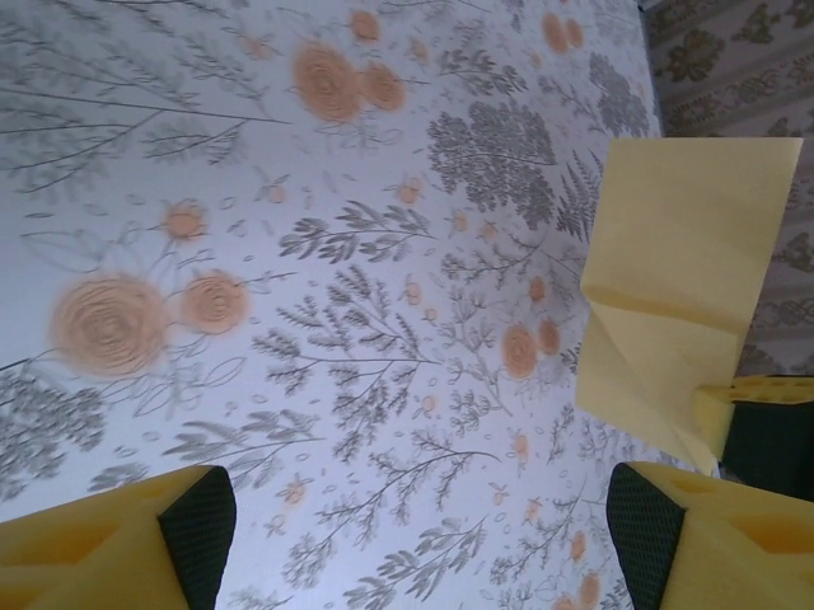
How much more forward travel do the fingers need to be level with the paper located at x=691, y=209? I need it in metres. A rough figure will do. 0.20m
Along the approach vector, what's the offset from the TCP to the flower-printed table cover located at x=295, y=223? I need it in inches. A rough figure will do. 7in
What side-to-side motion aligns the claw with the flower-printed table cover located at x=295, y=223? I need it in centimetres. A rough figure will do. left 6cm
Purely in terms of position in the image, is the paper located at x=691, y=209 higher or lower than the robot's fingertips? higher
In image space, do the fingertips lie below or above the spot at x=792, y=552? above
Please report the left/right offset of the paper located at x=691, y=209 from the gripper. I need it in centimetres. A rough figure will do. right 15cm
